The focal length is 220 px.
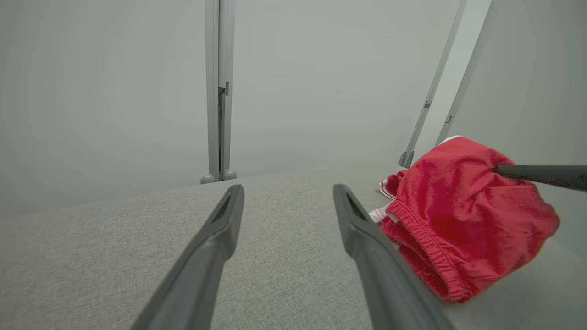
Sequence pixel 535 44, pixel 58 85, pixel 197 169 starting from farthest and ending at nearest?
1. pixel 535 44
2. pixel 197 169
3. pixel 58 85

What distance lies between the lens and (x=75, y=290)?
0.179 meters

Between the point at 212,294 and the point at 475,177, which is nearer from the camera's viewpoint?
the point at 212,294

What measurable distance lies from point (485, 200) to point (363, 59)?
0.747 meters

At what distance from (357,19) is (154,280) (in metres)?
0.882

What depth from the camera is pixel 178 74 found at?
0.525 meters

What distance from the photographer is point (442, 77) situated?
3.613 ft

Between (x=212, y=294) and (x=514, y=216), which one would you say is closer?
(x=212, y=294)

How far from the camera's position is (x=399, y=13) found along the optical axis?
0.823 m

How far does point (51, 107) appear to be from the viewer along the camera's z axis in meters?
0.412

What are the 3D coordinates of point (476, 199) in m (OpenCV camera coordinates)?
(0.187, 0.026, 0.230)

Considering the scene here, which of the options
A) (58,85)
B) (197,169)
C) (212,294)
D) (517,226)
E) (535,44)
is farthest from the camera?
(535,44)

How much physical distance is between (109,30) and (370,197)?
0.597 meters

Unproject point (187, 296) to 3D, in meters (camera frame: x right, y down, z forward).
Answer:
(-0.029, 0.033, 0.059)

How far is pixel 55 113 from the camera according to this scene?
0.419 meters

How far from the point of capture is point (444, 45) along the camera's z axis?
3.451 ft

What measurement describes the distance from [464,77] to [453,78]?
0.048 m

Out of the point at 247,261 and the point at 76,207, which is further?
the point at 76,207

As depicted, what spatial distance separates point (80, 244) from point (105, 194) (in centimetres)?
38.3

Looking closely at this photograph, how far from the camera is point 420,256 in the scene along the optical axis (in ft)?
0.816

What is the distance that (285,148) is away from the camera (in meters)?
0.806

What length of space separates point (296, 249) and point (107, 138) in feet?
1.672

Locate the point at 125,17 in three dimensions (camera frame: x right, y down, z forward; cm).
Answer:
(-34.0, -31.1, 42.7)
